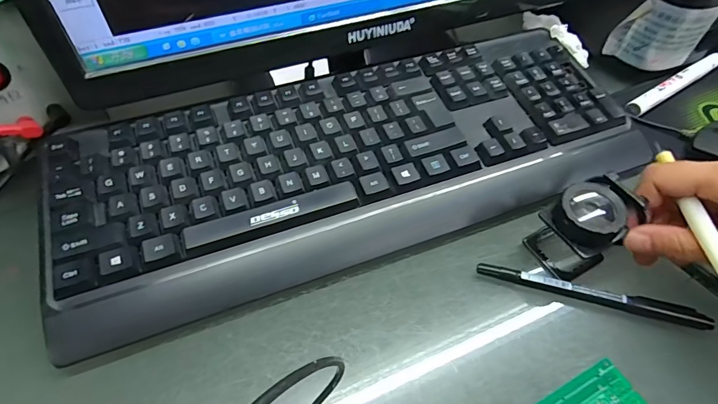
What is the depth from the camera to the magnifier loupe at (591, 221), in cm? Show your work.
Opposite edges: (541, 266), (629, 188)
True size across the line of sight ≈ 7.8 cm
Apparent size = √((629 - 541)² + (266 - 188)²) = 118 px
Focal length ≈ 420 px
Distance = focal length × true size / apparent size = 420 × 7.8 / 118 = 27.8 cm
